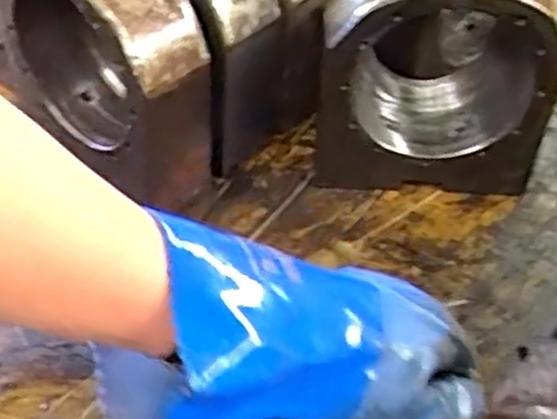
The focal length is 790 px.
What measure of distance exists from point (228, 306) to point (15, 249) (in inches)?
3.57

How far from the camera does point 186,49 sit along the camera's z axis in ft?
2.328

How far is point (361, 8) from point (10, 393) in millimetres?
461

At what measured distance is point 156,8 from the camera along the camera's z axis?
700 mm

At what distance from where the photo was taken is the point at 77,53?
85.0cm

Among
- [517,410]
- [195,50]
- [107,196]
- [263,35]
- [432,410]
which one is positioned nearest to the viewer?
[107,196]

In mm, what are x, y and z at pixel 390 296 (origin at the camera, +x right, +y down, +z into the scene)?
(55, 43, 393)

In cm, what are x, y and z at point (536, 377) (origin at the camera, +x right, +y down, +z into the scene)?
(15.2, 9.9, 46.9)

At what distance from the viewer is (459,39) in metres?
0.963

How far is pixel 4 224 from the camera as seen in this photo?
0.964ft

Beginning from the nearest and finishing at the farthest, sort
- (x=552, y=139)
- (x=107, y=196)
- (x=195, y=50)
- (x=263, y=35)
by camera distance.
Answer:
(x=107, y=196)
(x=195, y=50)
(x=263, y=35)
(x=552, y=139)

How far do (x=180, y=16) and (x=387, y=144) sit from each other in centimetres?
25.2

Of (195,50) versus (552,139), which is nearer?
(195,50)

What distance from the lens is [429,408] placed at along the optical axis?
0.385 metres

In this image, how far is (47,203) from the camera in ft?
1.009

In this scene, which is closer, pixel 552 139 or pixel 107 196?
pixel 107 196

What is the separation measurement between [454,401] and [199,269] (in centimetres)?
16.5

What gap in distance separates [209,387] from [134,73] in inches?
17.28

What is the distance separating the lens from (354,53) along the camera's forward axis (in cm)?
73.2

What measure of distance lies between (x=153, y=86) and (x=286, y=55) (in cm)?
19.9

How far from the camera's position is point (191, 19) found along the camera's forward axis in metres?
0.719

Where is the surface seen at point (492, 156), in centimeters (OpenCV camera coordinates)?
(21.7, -5.4, 80.7)

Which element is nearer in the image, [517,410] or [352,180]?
[517,410]
